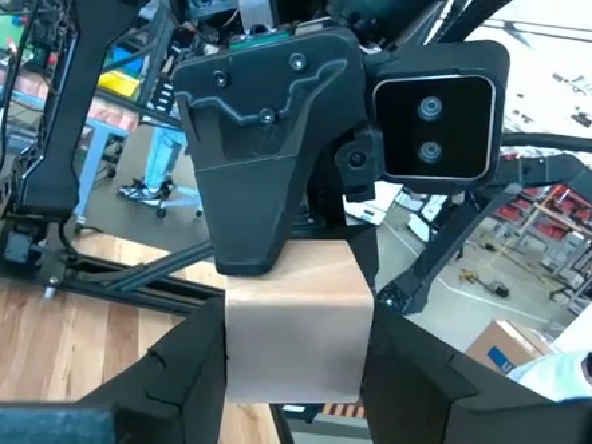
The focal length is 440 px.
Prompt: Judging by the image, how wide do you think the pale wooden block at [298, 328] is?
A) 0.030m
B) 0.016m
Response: A

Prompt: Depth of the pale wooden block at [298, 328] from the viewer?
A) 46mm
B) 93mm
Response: B

